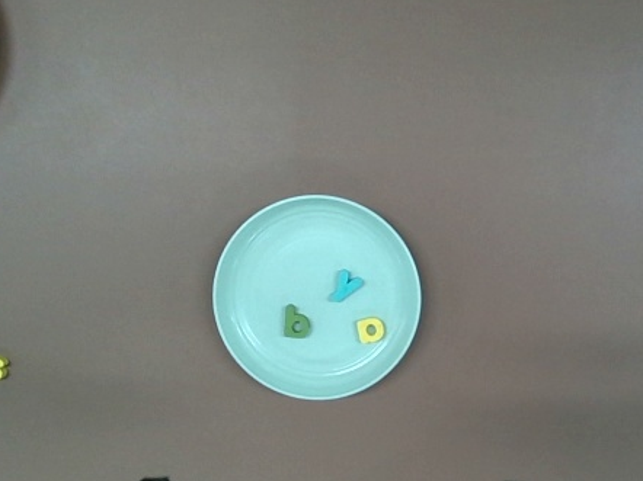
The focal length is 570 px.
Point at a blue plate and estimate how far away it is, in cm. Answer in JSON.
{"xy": [314, 281], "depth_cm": 55.5}
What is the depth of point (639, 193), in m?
0.544
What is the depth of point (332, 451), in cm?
58.7
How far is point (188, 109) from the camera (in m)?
0.536
